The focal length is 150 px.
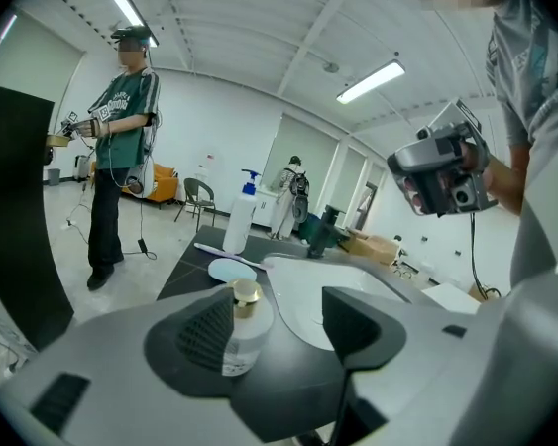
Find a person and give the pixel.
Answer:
(118, 154)

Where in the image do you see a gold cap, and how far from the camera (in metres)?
(246, 292), 0.114 metres

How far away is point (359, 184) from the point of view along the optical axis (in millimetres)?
3518

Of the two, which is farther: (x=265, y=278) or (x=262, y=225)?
(x=262, y=225)

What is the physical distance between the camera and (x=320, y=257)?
1.709ft

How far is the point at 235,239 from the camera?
1.074 feet

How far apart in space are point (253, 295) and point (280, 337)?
0.400 ft

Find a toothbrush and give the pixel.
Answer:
(228, 256)

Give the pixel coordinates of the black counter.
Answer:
[295,362]

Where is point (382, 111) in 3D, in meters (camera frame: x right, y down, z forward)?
(1.782, -1.899, 1.887)

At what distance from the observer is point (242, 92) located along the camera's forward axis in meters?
2.23

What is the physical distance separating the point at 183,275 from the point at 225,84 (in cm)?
341.1

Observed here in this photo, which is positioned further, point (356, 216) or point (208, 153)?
point (356, 216)

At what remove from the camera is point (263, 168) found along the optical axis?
2810mm

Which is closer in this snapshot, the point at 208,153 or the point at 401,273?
the point at 401,273

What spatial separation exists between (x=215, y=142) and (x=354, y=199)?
347.1 cm

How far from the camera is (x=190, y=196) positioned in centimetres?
173.2

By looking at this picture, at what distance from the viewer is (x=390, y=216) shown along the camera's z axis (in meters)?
4.08

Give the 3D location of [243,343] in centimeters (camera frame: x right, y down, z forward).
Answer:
(-2.7, 9.3, 9.6)

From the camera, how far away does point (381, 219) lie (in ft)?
13.19

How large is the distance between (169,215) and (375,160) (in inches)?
186.74
